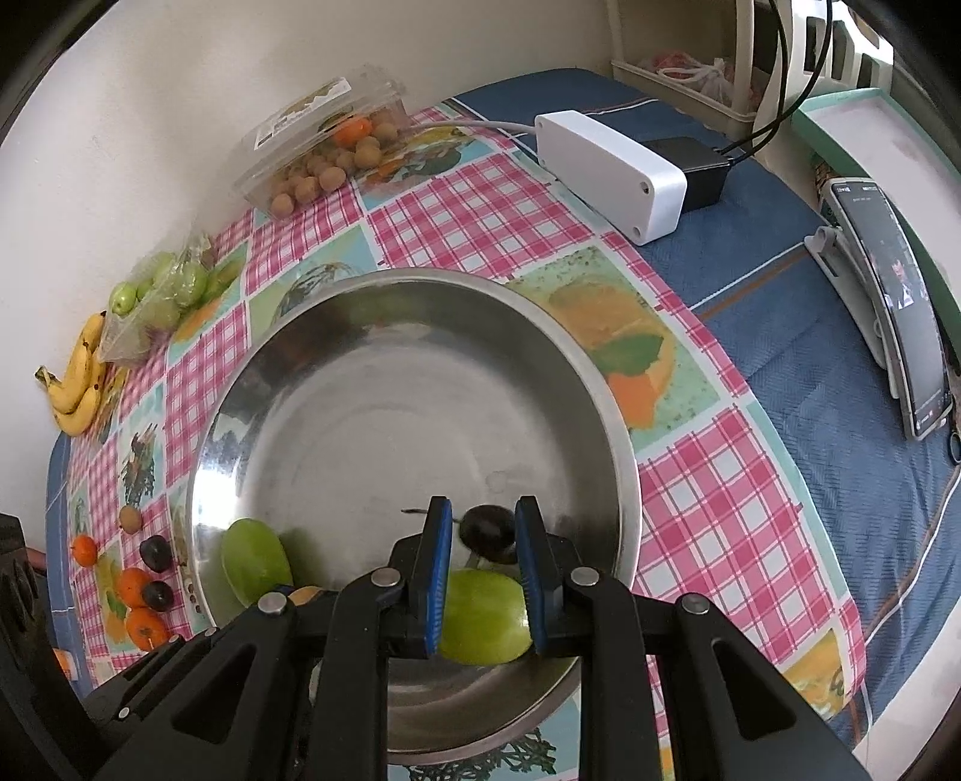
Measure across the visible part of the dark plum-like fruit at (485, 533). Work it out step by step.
True size ≈ 2.2 cm
Endpoints: (484, 504), (487, 561)
Apparent size = √((487 - 484)² + (561 - 504)²) = 57 px
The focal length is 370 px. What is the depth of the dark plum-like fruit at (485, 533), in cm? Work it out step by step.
Depth = focal length × true size / apparent size = 370 × 2.2 / 57 = 14.3 cm
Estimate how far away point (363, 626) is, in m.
0.061
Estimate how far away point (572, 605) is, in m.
0.072
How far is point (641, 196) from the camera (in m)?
0.156
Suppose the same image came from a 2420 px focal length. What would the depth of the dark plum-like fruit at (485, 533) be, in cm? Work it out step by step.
Depth = focal length × true size / apparent size = 2420 × 2.2 / 57 = 93.4 cm
